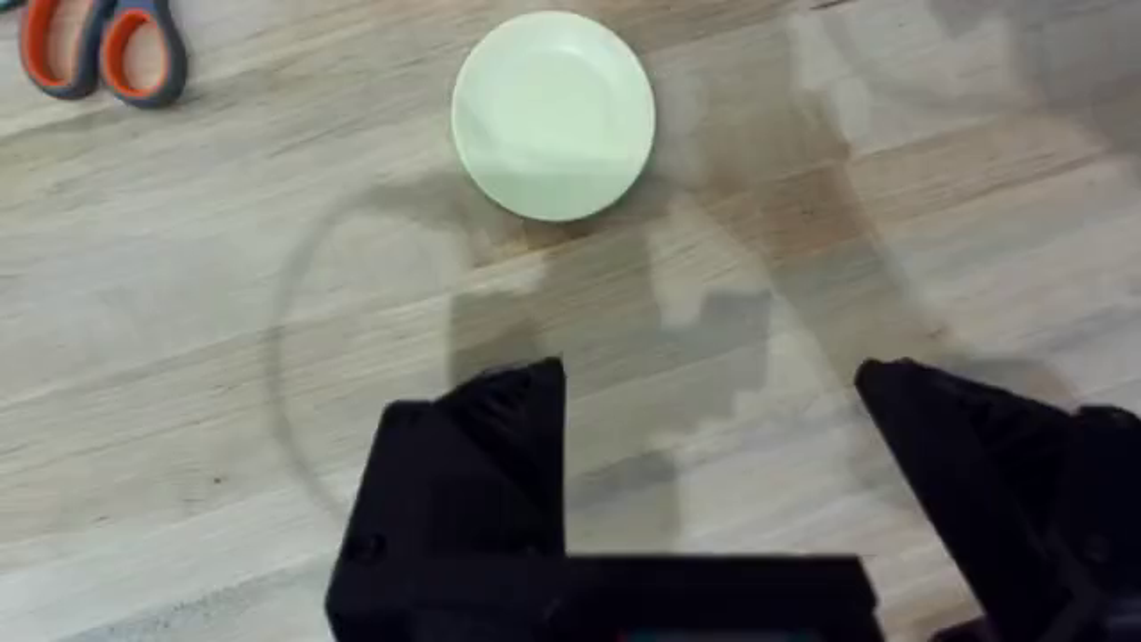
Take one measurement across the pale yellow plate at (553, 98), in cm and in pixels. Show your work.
True size ≈ 11.5 cm
Opposite edges: (451, 115), (655, 115)
Size in pixels = 655 − 451 = 204 px
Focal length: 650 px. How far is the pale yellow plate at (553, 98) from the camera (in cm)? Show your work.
Distance from the camera = focal length × true size ÷ size in pixels = 650 × 11.5 ÷ 204 = 36.6 cm
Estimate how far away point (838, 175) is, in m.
0.39
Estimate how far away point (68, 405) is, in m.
0.36
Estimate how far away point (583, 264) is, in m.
0.39
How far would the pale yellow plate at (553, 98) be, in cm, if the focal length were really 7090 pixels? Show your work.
Distance from the camera = focal length × true size ÷ size in pixels = 7090 × 11.5 ÷ 204 = 399.7 cm
